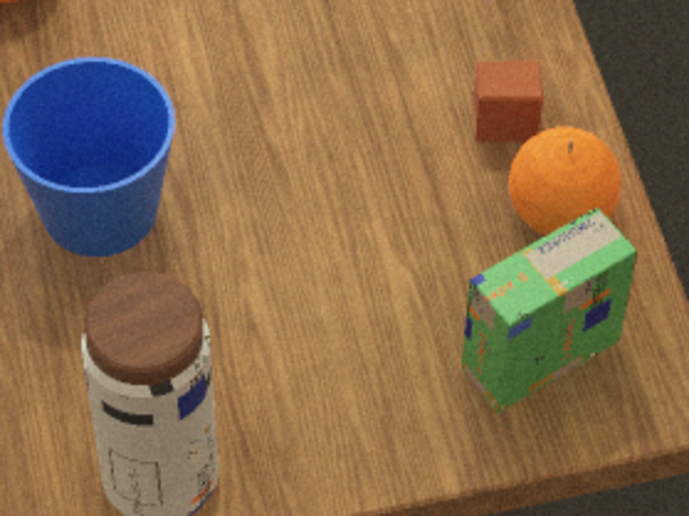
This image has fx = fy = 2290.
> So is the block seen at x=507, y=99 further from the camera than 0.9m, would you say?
yes
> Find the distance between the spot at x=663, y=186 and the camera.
about 2.25m
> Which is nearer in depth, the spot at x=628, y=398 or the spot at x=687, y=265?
the spot at x=628, y=398
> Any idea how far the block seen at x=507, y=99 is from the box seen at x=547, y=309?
about 0.17m
